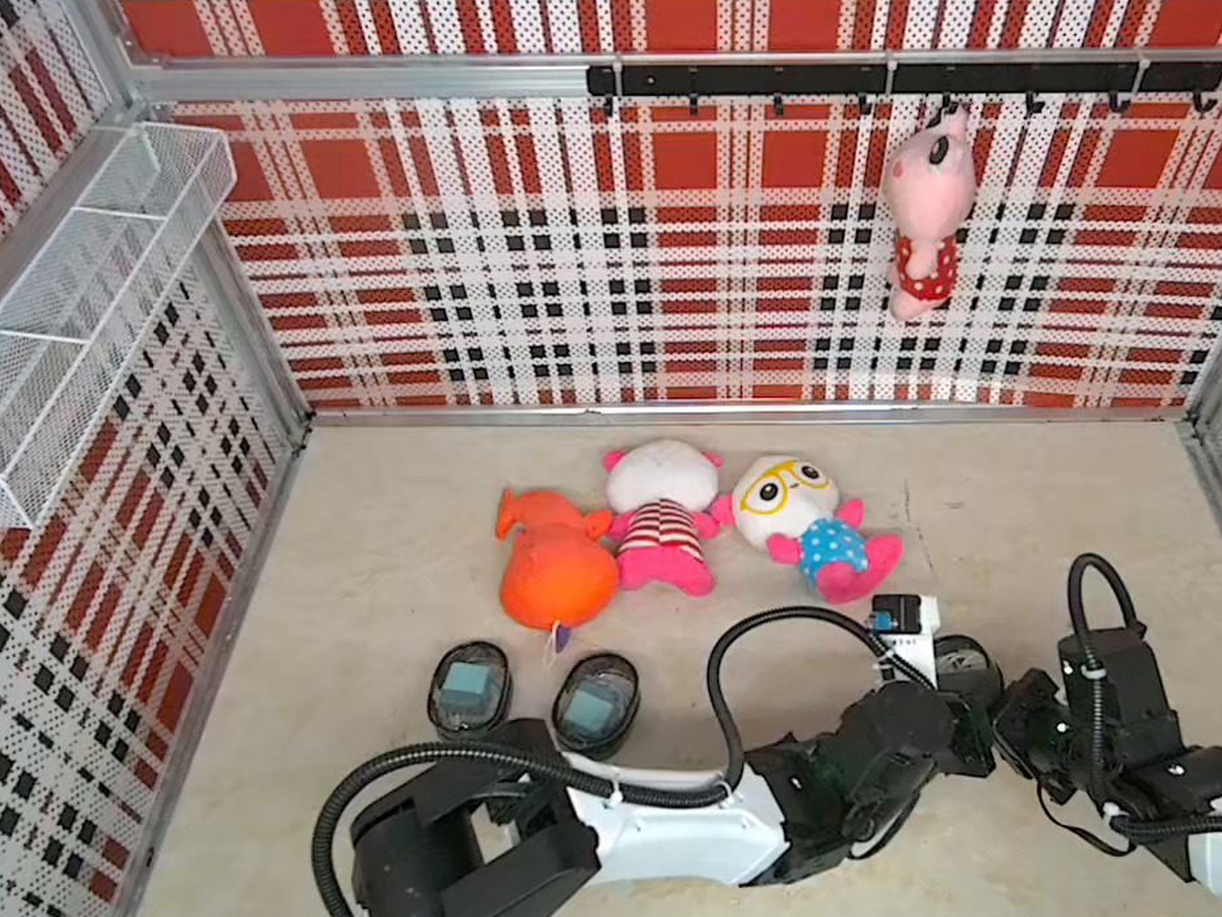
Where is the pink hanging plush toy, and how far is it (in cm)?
(927, 181), 91.9 cm
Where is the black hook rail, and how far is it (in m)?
(691, 80), 0.901 m
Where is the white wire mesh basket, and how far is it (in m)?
(108, 260), 0.838 m
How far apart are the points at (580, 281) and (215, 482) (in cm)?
47.9
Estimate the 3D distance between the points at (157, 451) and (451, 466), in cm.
32.5
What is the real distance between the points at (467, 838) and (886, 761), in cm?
27.2
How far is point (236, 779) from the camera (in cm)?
92.2
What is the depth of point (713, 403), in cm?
128.2
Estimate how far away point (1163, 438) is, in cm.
123.3
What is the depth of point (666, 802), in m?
0.55
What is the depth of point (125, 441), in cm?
93.2
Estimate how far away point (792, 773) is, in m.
0.67
